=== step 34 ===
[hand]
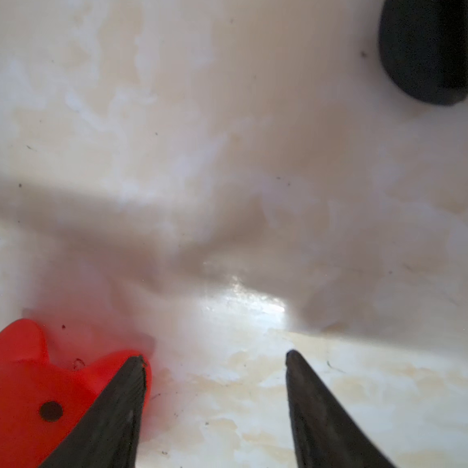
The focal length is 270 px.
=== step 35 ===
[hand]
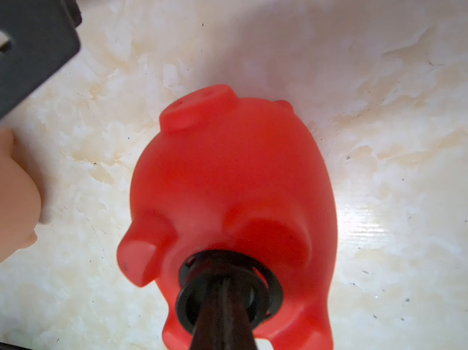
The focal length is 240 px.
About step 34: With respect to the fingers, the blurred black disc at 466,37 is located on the right.
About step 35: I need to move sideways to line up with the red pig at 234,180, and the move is 0.4cm to the right.
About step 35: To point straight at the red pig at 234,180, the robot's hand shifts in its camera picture up.
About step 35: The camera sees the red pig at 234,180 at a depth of 8.9cm.
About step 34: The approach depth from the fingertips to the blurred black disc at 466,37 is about 1.5cm.
